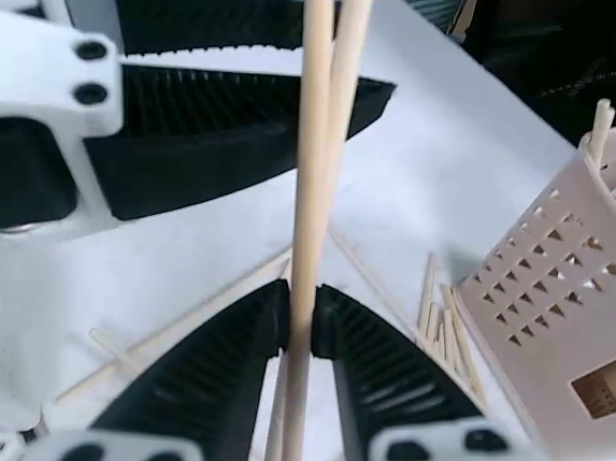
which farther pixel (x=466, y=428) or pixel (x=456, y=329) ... pixel (x=456, y=329)
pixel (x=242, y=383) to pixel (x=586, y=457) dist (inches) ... 10
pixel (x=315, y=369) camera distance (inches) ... 12
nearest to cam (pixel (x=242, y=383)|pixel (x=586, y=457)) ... pixel (x=242, y=383)
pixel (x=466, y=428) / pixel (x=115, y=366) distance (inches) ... 10
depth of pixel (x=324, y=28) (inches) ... 4
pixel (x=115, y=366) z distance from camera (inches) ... 11
